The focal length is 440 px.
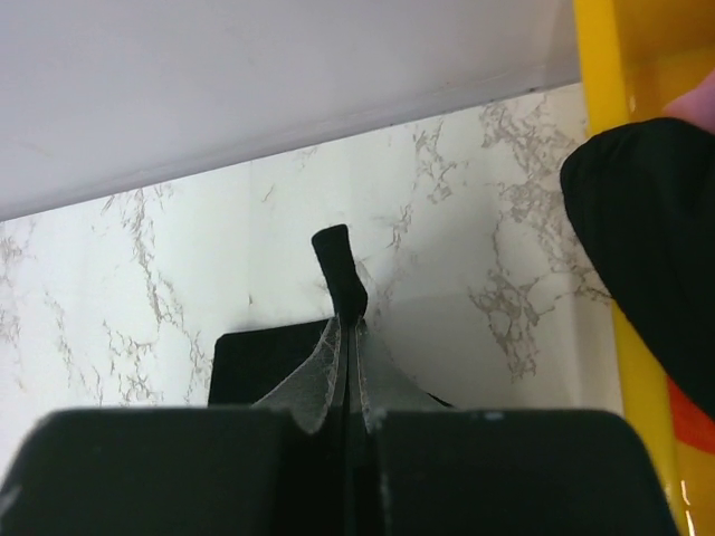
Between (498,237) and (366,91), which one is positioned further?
(366,91)

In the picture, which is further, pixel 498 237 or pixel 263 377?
pixel 263 377

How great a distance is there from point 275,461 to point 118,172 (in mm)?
343

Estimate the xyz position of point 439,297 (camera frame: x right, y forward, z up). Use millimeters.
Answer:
(42, 220, -14)

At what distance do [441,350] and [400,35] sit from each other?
5.77 inches

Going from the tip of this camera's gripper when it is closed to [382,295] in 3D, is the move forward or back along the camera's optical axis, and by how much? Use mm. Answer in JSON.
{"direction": "forward", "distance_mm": 83}

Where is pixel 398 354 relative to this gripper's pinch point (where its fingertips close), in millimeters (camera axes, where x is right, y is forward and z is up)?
(24, 74, -23)

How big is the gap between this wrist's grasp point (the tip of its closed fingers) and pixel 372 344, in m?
0.033

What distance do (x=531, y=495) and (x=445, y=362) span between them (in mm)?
188

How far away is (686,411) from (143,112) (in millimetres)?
286

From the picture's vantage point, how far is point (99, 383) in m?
0.307

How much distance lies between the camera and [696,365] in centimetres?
11.1

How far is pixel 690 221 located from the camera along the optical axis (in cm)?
10.9

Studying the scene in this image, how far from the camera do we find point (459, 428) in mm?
33

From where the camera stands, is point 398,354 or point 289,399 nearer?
point 289,399

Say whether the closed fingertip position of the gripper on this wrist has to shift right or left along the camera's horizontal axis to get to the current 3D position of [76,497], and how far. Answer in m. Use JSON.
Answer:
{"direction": "left", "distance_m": 0.018}

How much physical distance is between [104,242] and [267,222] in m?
0.150

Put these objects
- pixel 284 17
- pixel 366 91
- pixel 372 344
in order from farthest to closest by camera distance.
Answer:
pixel 366 91 > pixel 284 17 > pixel 372 344

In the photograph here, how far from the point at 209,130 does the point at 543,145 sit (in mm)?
191

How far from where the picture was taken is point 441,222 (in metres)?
0.225

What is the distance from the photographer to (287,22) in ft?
0.594

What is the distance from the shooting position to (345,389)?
0.088 metres

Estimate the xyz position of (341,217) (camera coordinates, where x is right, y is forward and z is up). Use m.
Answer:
(-0.008, 0.250, 0.030)

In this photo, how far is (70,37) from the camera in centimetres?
18.5

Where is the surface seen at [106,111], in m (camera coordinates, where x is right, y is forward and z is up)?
(-0.139, 0.241, 0.088)

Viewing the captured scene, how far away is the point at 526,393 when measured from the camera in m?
0.196

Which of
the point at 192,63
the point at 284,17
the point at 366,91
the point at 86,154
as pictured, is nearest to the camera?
the point at 284,17
